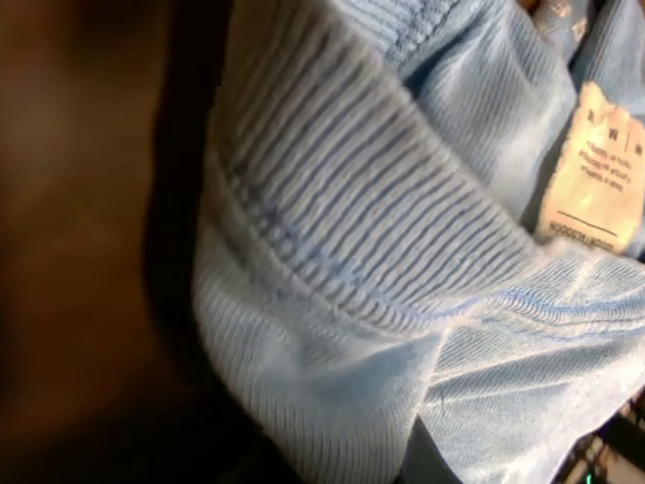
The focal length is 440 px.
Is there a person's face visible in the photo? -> No, there isn't.
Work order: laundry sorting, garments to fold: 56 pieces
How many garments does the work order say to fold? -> The work order says to fold 56 pieces.
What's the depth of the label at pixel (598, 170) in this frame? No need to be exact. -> The camera is 95 mm from the label at pixel (598, 170).
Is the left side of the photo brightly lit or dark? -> The left side of the photo is dark.
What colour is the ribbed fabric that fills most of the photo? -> The fabric is light blue.
